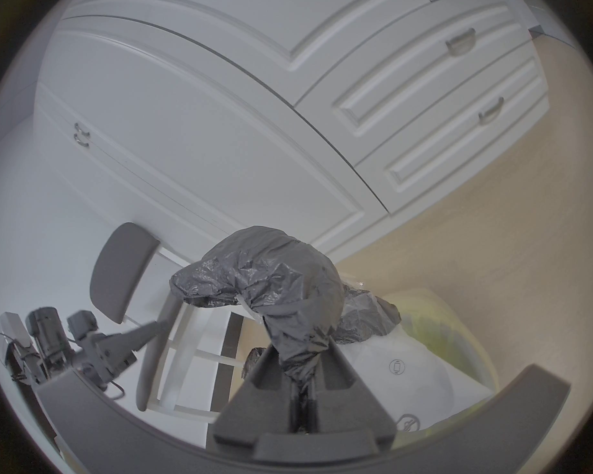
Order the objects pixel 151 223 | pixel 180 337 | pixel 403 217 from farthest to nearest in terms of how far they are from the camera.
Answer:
pixel 151 223 → pixel 403 217 → pixel 180 337

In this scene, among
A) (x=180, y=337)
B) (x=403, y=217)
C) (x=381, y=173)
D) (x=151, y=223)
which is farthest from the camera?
(x=151, y=223)

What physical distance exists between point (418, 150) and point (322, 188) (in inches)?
9.65

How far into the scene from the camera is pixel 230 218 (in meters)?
0.477

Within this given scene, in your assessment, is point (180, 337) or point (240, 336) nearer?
point (180, 337)

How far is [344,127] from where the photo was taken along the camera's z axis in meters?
0.292

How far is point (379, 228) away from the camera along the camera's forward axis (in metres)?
0.486

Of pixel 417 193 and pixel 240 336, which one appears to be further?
pixel 240 336

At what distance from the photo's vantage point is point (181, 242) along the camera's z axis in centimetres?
57.2

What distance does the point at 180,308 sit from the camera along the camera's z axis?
0.266 metres

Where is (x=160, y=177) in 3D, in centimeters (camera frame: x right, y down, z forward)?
(-39.0, -16.9, 38.0)

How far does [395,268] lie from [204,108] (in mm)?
609

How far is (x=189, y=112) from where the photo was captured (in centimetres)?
27.0

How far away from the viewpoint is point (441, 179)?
346 millimetres

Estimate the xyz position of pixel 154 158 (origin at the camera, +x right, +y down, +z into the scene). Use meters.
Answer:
(-0.380, -0.210, 0.339)

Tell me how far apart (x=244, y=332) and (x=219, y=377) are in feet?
0.954

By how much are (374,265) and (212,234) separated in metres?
0.537

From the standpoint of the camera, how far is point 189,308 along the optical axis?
29.2 cm

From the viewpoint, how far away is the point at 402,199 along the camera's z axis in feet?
1.286

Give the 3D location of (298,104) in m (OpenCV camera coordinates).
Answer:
(0.003, -0.252, 0.266)

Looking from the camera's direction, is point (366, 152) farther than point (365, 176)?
No

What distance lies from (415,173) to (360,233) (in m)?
0.239

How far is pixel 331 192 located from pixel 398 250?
10.36 inches
